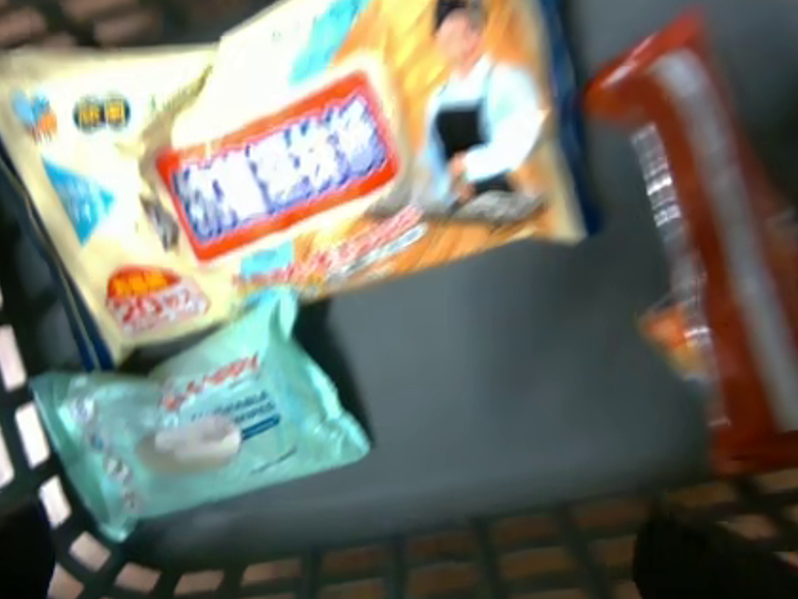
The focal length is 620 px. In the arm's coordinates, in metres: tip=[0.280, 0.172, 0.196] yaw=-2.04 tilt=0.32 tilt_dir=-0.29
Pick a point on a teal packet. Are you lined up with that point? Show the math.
Teal packet: pixel (179, 438)
Where the gripper would land: (358, 338)
Error right in the picture ~ -0.073 m
Error up in the picture ~ -0.039 m
Picture right, in the arm's axes = (cos(yaw), sin(yaw)) = (cos(-2.04), sin(-2.04)) = (-0.452, -0.892)
Picture up, in the arm's axes = (-sin(yaw), cos(yaw)) = (0.892, -0.452)
Move = error right * picture right + error up * picture up = -0.073 * (-0.452, -0.892) + (-0.039) * (0.892, -0.452) = (-0.002, 0.083) m
Goal = tip + move = (0.280, 0.172) + (-0.002, 0.083) = (0.278, 0.255) m
Length of the move = sqrt((-0.002)**2 + 0.083**2) = 0.083 m
Lined up (within 0.02 m)? 0.083 >= 0.02, so no
